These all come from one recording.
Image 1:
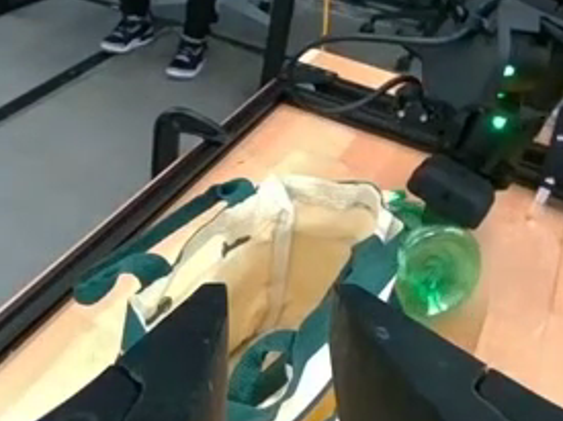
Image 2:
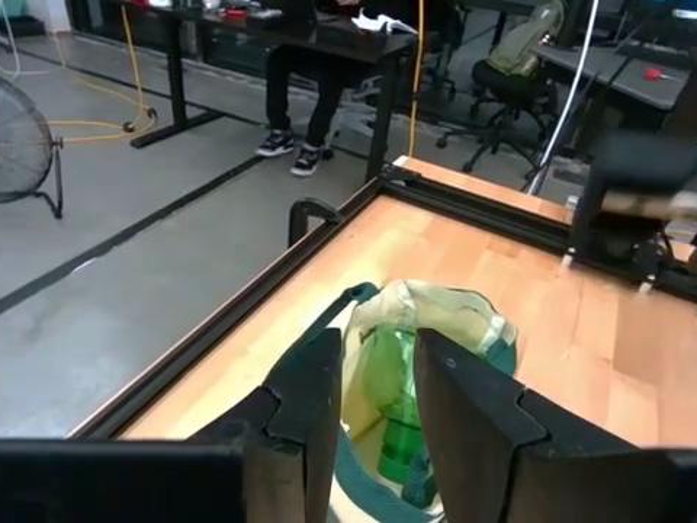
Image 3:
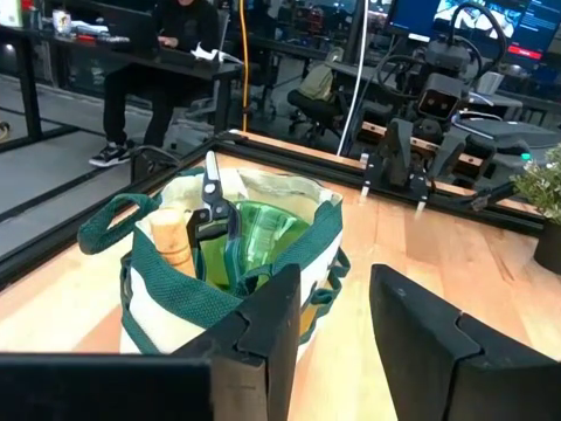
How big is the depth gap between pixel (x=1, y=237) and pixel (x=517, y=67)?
~1.8 ft
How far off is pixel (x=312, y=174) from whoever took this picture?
~2.5 ft
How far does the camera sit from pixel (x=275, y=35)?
~11.5 ft
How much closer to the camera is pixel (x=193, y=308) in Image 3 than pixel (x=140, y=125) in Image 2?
9.5 ft
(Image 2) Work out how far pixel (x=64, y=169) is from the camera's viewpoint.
~8.2 ft
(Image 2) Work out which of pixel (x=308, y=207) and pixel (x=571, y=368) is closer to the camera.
pixel (x=571, y=368)
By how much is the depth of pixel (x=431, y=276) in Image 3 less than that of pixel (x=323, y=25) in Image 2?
5.8 ft
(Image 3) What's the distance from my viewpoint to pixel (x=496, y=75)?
~4.2 ft
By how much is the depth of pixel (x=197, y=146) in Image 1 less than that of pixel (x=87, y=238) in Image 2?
4.4 ft
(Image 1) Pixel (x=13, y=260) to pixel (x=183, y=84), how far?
~3.9 ft
